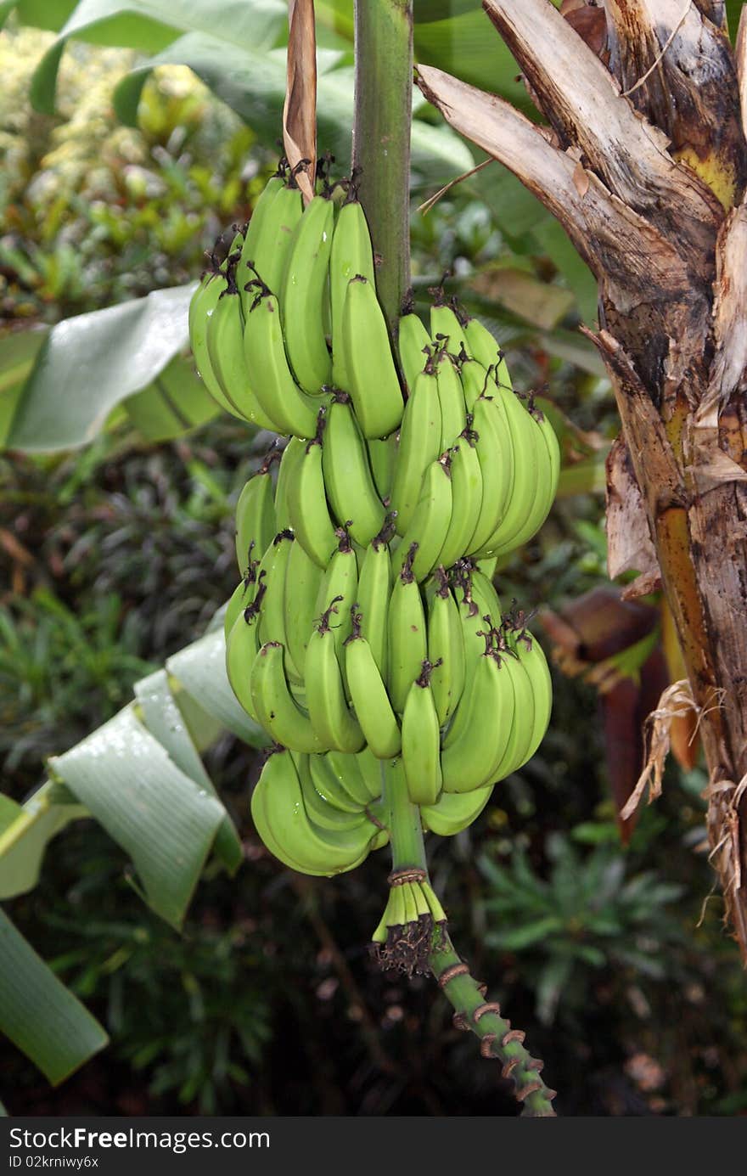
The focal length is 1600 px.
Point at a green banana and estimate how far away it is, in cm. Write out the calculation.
Pixel: (307, 296)
Endpoints: (305, 391), (314, 198)
Apparent size = √((314 - 305)² + (391 - 198)²) = 193 px
Real size ≈ 17.5 cm
Depth = focal length · real size / apparent size = 1600 · 17.5 / 193 = 145.1 cm
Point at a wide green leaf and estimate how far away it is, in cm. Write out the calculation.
Pixel: (143, 807)
Endpoints: (97, 732), (193, 889)
Apparent size = √((193 - 97)² + (889 - 732)²) = 184 px
Real size ≈ 21.9 cm
Depth = focal length · real size / apparent size = 1600 · 21.9 / 184 = 190.4 cm
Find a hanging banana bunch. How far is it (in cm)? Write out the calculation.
Pixel: (372, 542)
Endpoints: (325, 177), (424, 948)
Apparent size = √((424 - 325)² + (948 - 177)²) = 777 px
Real size ≈ 71.2 cm
Depth = focal length · real size / apparent size = 1600 · 71.2 / 777 = 146.6 cm
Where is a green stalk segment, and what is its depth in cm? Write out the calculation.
Pixel: (491, 1029)
Endpoints: (435, 937), (552, 1116)
Apparent size = √((552 - 435)² + (1116 - 937)²) = 214 px
Real size ≈ 18.4 cm
Depth = focal length · real size / apparent size = 1600 · 18.4 / 214 = 137.6 cm
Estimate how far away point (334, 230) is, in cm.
144.4
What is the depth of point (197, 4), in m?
2.345
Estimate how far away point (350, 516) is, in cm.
145.2
